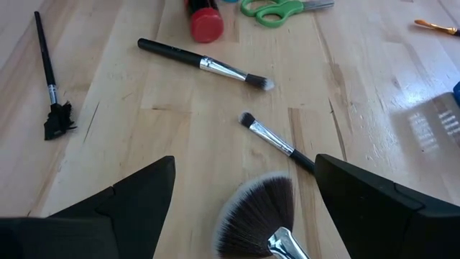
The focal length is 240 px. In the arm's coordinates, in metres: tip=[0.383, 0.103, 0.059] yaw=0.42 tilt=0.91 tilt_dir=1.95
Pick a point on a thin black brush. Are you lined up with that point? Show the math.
Thin black brush: at (58, 124)
Going straight down, the gripper lands at: (239, 199)
Error right in the picture ≈ -0.137 m
Error up in the picture ≈ 0.052 m
Picture right, in the arm's axes = (cos(yaw), sin(yaw)) = (cos(0.42), sin(0.42)) = (0.913, 0.408)
Picture up, in the arm's axes = (-sin(yaw), cos(yaw)) = (-0.408, 0.913)
Move = error right · picture right + error up · picture up = -0.137 · (0.913, 0.408) + 0.052 · (-0.408, 0.913) = (-0.146, -0.008) m
Goal = tip + move = (0.383, 0.103) + (-0.146, -0.008) = (0.237, 0.095) m
Length of the move = √((-0.146)² + (-0.008)²) = 0.146 m
Lined up (within 0.02 m)? 0.146 ≥ 0.02, so no
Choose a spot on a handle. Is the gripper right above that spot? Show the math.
Handle: at (167, 50)
Going straight down, the gripper lands at: (239, 199)
Error right in the picture ≈ -0.067 m
Error up in the picture ≈ 0.139 m
Picture right, in the arm's axes = (cos(yaw), sin(yaw)) = (cos(0.42), sin(0.42)) = (0.913, 0.408)
Picture up, in the arm's axes = (-sin(yaw), cos(yaw)) = (-0.408, 0.913)
Move = error right · picture right + error up · picture up = -0.067 · (0.913, 0.408) + 0.139 · (-0.408, 0.913) = (-0.118, 0.100) m
Goal = tip + move = (0.383, 0.103) + (-0.118, 0.100) = (0.265, 0.203) m
Length of the move = √((-0.118)² + 0.100²) = 0.155 m
Lined up (within 0.02 m)? 0.155 ≥ 0.02, so no
